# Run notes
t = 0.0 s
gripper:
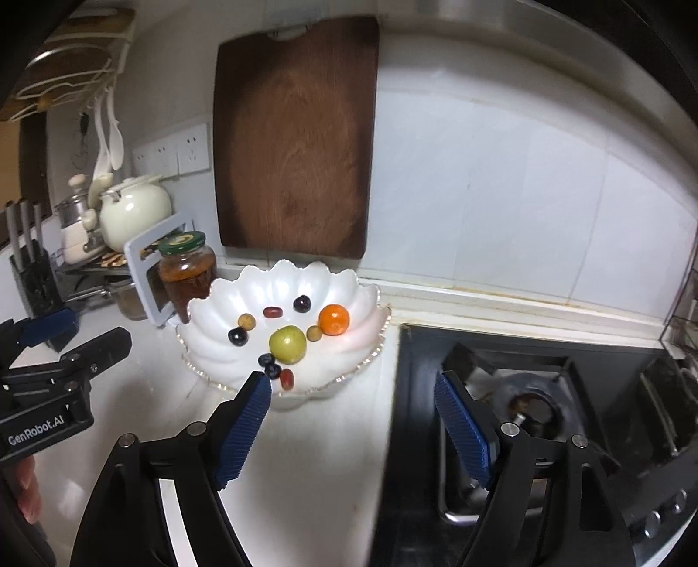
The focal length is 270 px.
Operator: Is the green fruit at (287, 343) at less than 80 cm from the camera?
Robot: Yes
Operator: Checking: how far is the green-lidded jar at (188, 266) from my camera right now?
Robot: Maybe 35.3 cm.
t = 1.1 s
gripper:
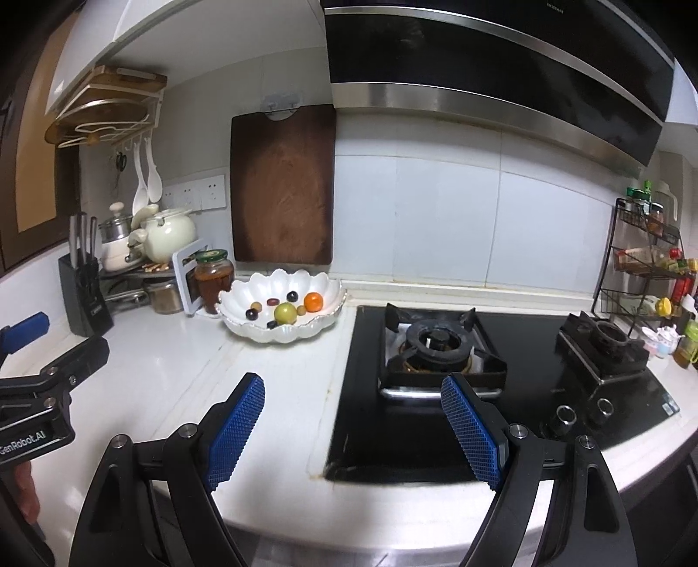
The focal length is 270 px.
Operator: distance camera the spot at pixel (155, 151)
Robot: It's 57.0 cm away.
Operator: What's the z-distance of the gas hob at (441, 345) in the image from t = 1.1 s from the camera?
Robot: Close to 43.6 cm.
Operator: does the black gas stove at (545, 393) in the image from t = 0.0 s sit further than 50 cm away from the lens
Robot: No
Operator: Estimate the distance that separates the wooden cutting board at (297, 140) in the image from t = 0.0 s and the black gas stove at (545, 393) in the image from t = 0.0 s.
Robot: 46.7 cm or so.
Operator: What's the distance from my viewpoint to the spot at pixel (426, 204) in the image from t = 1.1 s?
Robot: The camera is 59.4 cm from the spot at pixel (426, 204) in the image from t = 1.1 s.
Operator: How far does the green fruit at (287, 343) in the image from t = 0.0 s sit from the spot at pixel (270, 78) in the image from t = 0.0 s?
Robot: 38.7 cm or so.
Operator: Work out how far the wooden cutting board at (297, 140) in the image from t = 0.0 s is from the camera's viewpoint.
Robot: The depth is 33.5 cm.
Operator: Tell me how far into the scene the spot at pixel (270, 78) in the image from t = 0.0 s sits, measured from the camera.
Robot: Maybe 28.5 cm.
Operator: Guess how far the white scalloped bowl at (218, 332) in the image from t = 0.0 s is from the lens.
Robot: Somewhere near 36.8 cm.
